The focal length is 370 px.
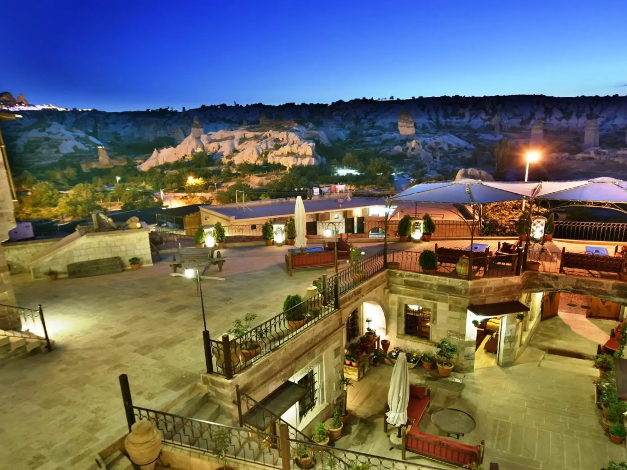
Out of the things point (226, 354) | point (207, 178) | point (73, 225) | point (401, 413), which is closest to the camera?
point (226, 354)

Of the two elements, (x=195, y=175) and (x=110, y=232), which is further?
(x=195, y=175)

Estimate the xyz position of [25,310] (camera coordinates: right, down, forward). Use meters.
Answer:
(-8.29, 2.16, 10.82)

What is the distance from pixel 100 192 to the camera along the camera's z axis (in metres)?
64.5

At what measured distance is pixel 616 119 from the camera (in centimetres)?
7114

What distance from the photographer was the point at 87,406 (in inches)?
299

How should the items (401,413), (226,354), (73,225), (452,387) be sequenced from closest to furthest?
1. (226,354)
2. (401,413)
3. (452,387)
4. (73,225)

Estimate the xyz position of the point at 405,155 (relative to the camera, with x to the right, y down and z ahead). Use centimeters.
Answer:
(1811, -1567, 7371)

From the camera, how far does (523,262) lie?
47.8ft

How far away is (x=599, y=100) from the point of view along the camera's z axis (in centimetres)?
7459

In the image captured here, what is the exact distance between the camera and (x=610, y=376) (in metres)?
13.3

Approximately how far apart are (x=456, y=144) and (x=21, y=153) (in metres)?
79.8

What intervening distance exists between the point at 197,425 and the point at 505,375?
12.3 meters

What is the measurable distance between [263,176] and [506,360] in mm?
56790

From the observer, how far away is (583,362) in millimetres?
15374

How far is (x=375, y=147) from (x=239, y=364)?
249 ft

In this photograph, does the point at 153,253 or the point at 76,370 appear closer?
the point at 76,370

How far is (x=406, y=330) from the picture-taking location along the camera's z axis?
16.3 meters

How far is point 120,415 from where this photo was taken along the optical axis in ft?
24.1

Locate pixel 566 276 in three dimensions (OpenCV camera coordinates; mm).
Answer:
(9548, 1556, 13990)

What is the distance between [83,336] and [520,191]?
16.5 metres

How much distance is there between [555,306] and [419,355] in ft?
30.6
